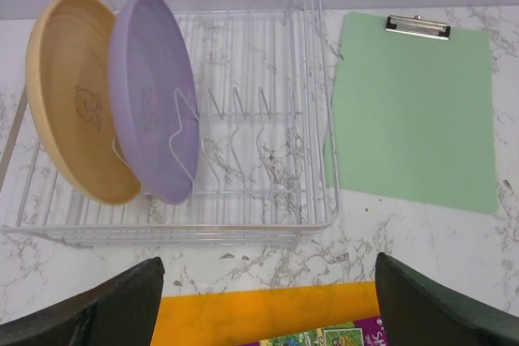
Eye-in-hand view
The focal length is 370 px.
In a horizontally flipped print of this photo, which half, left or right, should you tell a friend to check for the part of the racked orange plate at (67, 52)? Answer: right
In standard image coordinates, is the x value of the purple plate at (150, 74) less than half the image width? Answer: yes
